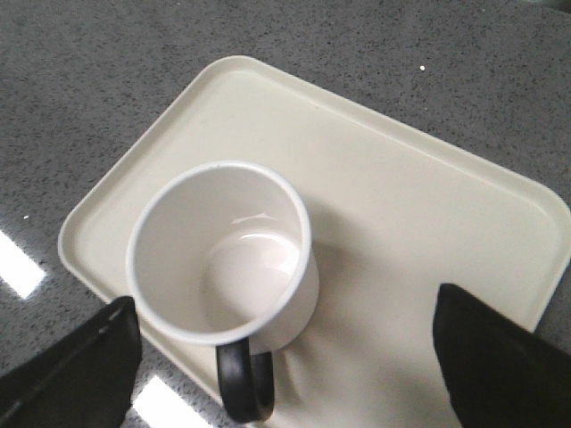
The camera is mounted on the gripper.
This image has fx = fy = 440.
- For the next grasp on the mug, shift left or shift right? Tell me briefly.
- Left, that's it.
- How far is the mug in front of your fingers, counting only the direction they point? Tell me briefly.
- Around 0.169 meters forward.
